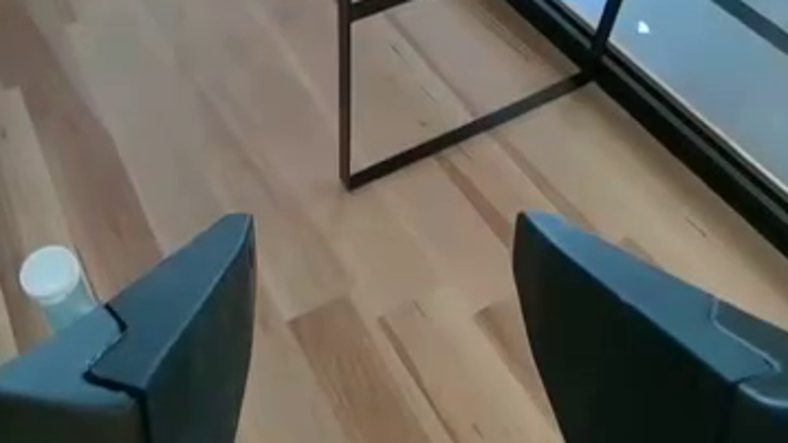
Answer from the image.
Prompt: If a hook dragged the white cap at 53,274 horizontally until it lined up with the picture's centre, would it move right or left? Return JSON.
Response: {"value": "right"}

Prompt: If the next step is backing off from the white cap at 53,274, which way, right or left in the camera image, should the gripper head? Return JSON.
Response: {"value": "right"}

